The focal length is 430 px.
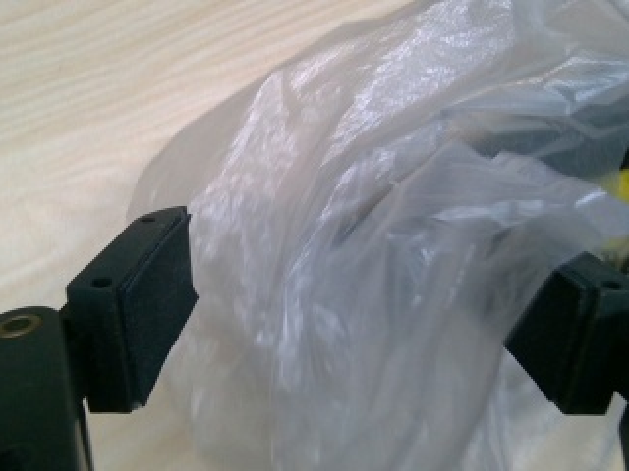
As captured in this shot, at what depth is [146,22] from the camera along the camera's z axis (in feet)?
0.752

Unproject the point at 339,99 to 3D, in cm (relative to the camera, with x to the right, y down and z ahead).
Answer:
(1.3, -7.2, 22.5)

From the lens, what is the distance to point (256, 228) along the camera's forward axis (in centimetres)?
20.2

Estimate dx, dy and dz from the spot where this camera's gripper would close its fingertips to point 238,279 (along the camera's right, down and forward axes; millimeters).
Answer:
(-41, 18, 83)

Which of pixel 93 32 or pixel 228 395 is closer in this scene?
pixel 228 395

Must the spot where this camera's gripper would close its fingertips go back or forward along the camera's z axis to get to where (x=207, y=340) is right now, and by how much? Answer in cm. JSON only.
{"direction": "forward", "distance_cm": 7.3}

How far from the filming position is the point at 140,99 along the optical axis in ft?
0.705

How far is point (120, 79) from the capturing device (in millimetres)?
216

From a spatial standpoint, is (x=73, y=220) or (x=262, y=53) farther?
(x=262, y=53)

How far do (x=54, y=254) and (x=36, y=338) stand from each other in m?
0.139

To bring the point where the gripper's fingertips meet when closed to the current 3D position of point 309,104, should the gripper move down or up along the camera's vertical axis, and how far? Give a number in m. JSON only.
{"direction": "up", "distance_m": 0.071}

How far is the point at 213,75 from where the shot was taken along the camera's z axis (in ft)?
0.750

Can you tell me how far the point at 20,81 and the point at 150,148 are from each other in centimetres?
7.1

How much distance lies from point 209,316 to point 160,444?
2.14 inches

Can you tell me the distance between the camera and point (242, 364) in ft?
0.605

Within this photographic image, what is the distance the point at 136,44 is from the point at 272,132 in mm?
89

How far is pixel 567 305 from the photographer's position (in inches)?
3.05

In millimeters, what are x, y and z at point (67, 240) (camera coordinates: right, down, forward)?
(-110, 2, 186)

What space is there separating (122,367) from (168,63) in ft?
0.641

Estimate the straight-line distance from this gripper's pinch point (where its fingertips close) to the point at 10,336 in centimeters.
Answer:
7.3

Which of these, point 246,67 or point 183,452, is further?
point 246,67

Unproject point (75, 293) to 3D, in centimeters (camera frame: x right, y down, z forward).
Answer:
(-3.9, 0.9, 6.8)

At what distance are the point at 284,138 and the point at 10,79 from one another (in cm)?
13.6

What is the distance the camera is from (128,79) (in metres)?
0.217

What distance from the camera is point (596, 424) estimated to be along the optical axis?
21.6cm
